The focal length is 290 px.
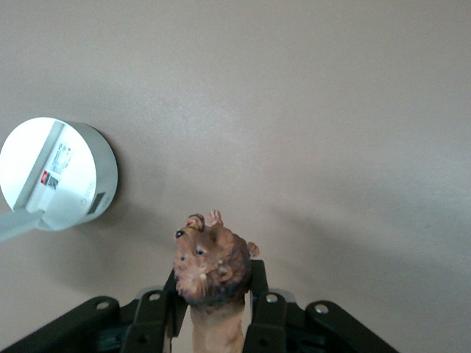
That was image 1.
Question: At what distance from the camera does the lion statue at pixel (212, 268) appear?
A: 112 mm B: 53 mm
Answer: A

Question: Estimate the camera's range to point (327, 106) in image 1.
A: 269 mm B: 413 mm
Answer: A

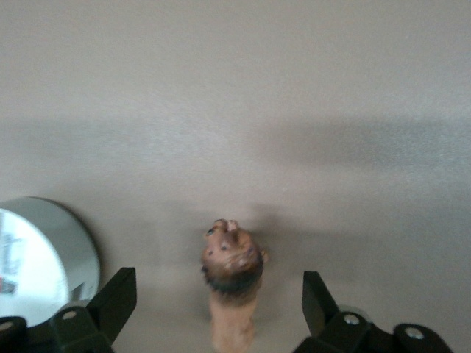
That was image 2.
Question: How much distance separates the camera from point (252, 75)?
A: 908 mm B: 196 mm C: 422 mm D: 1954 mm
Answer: B

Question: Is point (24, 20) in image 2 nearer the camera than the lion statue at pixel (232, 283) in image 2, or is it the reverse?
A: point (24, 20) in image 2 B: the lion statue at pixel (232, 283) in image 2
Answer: B

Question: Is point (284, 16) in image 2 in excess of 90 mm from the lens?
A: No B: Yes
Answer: B

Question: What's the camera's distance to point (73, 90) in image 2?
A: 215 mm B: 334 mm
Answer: A

